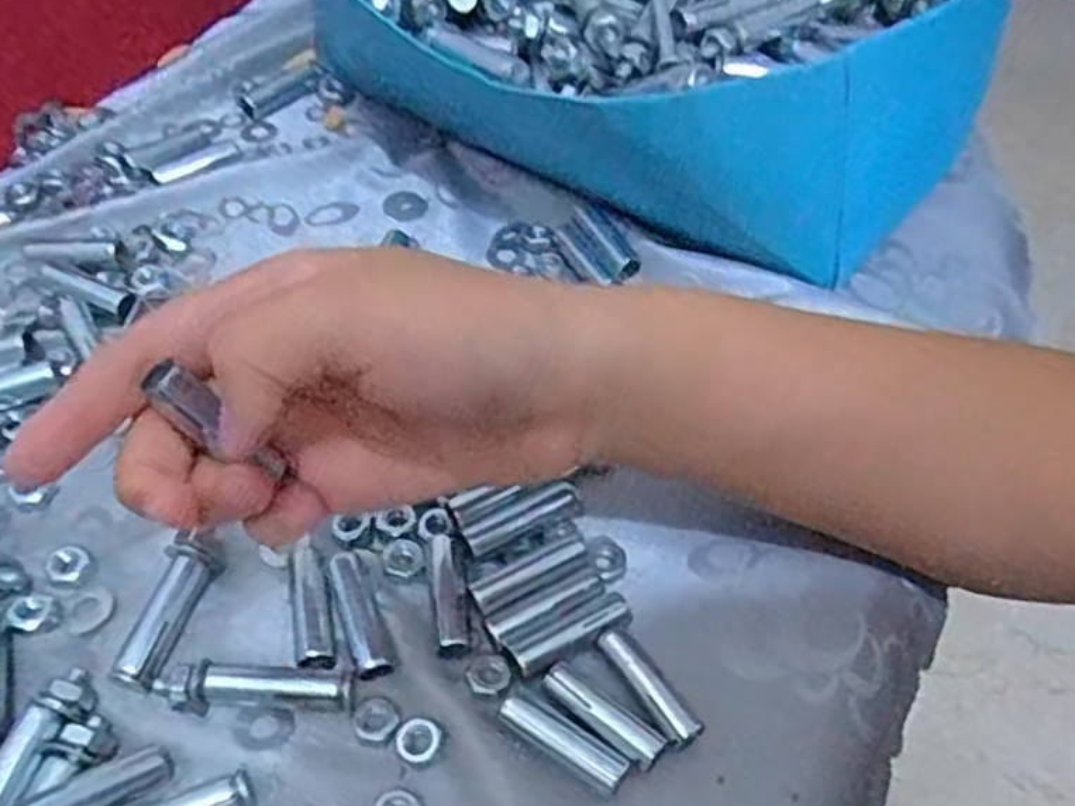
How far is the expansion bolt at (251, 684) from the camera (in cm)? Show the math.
Edge pixels: (152, 687), (352, 687)
Actual size ≈ 5.8 cm
Size in pixels = 352 - 152 = 200 px
Focal length ≈ 900 px
Depth = focal length · actual size / size in pixels = 900 · 5.8 / 200 = 26.1 cm
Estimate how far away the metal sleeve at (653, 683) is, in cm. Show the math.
Edge pixels: (604, 632), (692, 743)
Actual size ≈ 4.2 cm
Size in pixels = √((692 - 604)² + (743 - 632)²) = 142 px
Depth = focal length · actual size / size in pixels = 900 · 4.2 / 142 = 26.6 cm
